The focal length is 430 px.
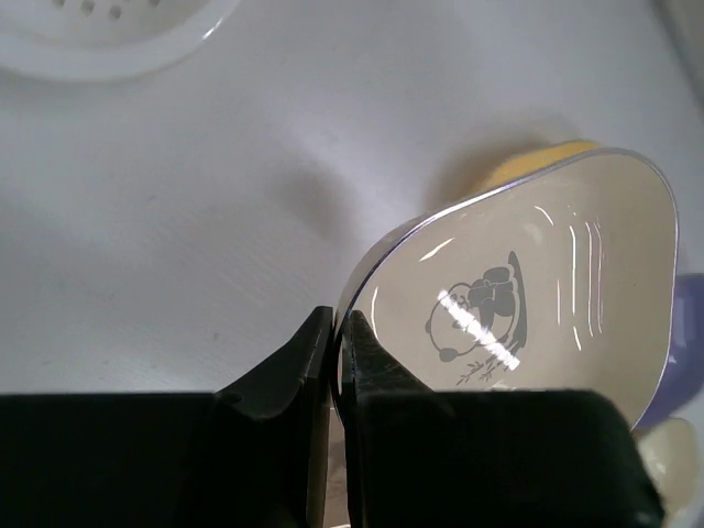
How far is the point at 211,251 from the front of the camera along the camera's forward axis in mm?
261

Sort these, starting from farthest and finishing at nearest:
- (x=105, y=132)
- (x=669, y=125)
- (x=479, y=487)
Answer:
(x=669, y=125), (x=105, y=132), (x=479, y=487)

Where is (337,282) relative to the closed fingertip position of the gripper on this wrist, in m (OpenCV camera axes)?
(-0.006, -0.008, 0.148)

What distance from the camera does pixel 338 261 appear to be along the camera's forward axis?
0.294 m

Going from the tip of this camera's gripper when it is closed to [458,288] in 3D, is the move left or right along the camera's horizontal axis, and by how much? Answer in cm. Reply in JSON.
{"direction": "right", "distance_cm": 4.8}

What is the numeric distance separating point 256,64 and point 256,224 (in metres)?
0.094

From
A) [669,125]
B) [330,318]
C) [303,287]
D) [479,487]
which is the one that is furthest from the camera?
[669,125]

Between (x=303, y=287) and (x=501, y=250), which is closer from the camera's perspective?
(x=501, y=250)

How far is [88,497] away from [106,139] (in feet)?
0.806

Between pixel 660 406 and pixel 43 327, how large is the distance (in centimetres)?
53.6

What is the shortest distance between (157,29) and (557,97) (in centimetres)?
28.6

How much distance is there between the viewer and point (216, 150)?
250 millimetres

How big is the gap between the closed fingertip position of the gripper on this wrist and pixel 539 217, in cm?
9.6

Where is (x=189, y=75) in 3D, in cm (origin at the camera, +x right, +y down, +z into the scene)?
(-9.2, -10.8, 23.7)

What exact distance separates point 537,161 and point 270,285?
208mm

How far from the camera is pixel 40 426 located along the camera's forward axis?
3.2 centimetres

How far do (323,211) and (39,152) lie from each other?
0.157m

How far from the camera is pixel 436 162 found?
30.7cm

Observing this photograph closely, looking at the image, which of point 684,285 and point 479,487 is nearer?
point 479,487

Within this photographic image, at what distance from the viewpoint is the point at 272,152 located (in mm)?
263

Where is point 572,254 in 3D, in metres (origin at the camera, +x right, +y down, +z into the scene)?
(0.098, -0.007, 0.192)

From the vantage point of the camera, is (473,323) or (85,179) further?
(85,179)

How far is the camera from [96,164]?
0.229m

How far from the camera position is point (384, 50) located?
0.905 ft

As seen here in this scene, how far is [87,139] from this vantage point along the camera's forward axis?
0.738 feet

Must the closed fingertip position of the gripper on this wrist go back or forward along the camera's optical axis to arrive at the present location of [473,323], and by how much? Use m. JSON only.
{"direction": "forward", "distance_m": 0.033}

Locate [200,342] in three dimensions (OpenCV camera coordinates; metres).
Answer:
(-0.097, 0.046, 0.270)
